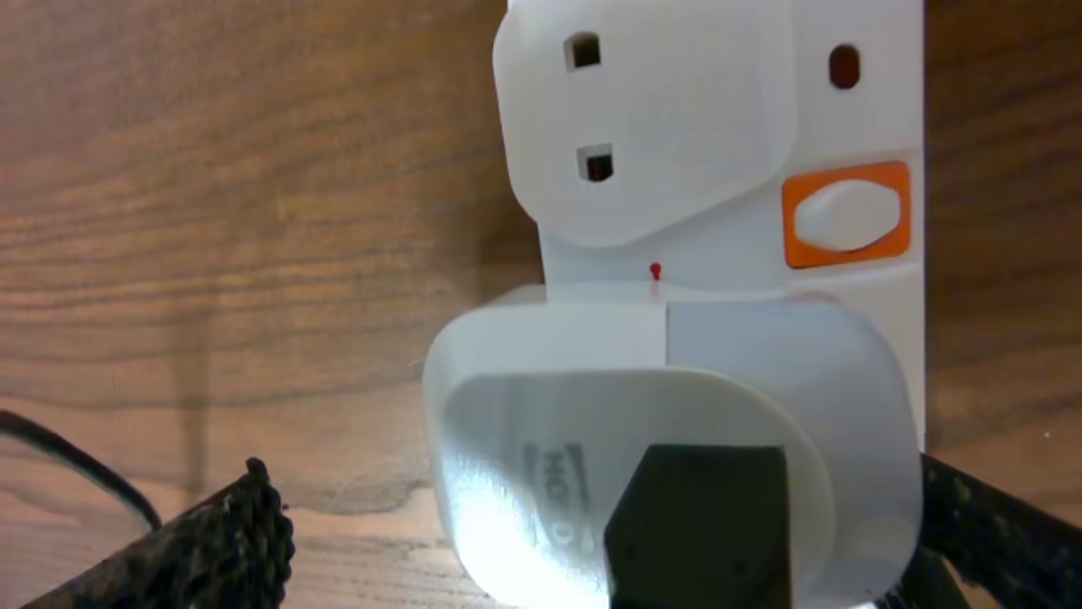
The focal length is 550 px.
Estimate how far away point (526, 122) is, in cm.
9.4
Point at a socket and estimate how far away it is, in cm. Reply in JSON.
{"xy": [863, 102], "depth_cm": 8.4}
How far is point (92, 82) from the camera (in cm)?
15.7
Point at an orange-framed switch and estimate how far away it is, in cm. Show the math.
Pixel: (847, 215)
Opposite edges: (783, 222), (909, 208)
Span in the image = √((909 − 783)² + (222 − 208)²) = 127 px
Real span ≈ 2.1 cm
Distance = focal length × real span / span in the image = 550 × 2.1 / 127 = 9.1 cm
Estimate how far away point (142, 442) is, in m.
0.18
